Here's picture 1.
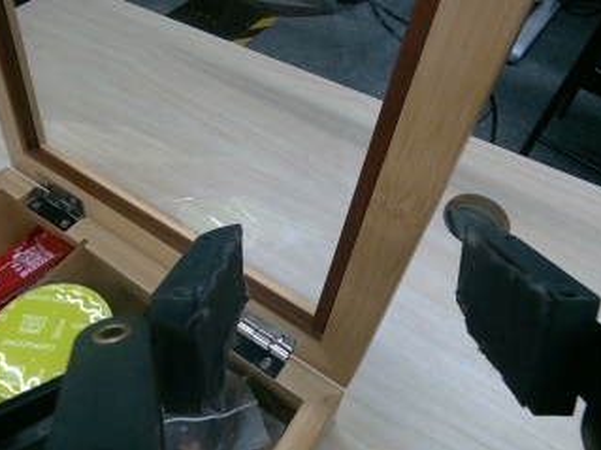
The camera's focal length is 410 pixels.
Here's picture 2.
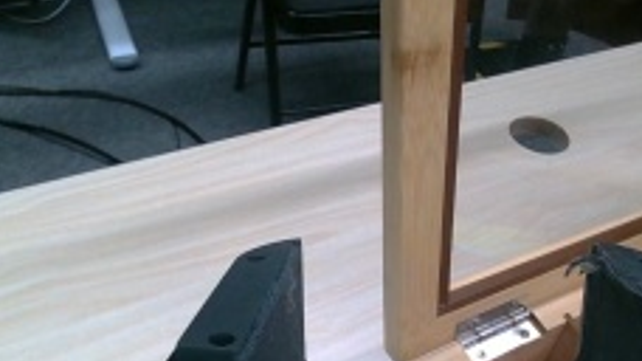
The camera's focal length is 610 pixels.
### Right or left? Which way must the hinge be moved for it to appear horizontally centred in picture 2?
Left.

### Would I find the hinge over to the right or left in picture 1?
Left.

